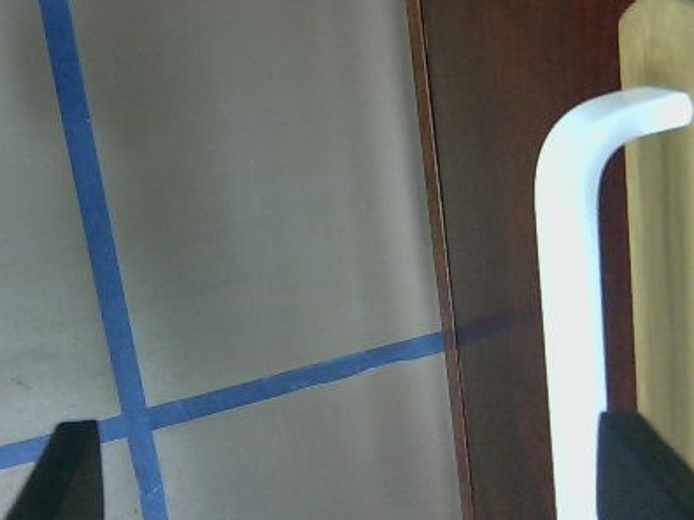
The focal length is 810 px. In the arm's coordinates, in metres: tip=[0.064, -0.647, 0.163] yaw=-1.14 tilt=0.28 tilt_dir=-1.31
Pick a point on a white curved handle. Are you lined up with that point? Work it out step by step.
White curved handle: pixel (603, 123)
Spot straight below the gripper: (198, 226)
Gap right in the image ≈ 0.058 m
Gap up in the image ≈ 0.059 m
Image right, in the arm's axes = (cos(yaw), sin(yaw)) = (cos(-1.14), sin(-1.14)) = (0.418, -0.909)
Image up, in the arm's axes = (-sin(yaw), cos(yaw)) = (0.909, 0.418)
Move = gap right × image right + gap up × image up = 0.058 × (0.418, -0.909) + 0.059 × (0.909, 0.418) = (0.078, -0.028) m
Goal = tip + move = (0.064, -0.647) + (0.078, -0.028) = (0.142, -0.675) m
Length of the move = √(0.078² + (-0.028)²) = 0.083 m
Lined up (within 0.02 m)? 0.083 ≥ 0.02, so no
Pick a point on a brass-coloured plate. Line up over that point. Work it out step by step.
Brass-coloured plate: pixel (670, 39)
Spot straight below the gripper: (198, 226)
Gap right in the image ≈ 0.076 m
Gap up in the image ≈ 0.075 m
Image right, in the arm's axes = (cos(yaw), sin(yaw)) = (cos(-1.14), sin(-1.14)) = (0.418, -0.909)
Image up, in the arm's axes = (-sin(yaw), cos(yaw)) = (0.909, 0.418)
Move = gap right × image right + gap up × image up = 0.076 × (0.418, -0.909) + 0.075 × (0.909, 0.418) = (0.100, -0.038) m
Goal = tip + move = (0.064, -0.647) + (0.100, -0.038) = (0.164, -0.685) m
Length of the move = √(0.100² + (-0.038)²) = 0.107 m
Lined up before moving (within 0.02 m)? 0.107 ≥ 0.02, so no
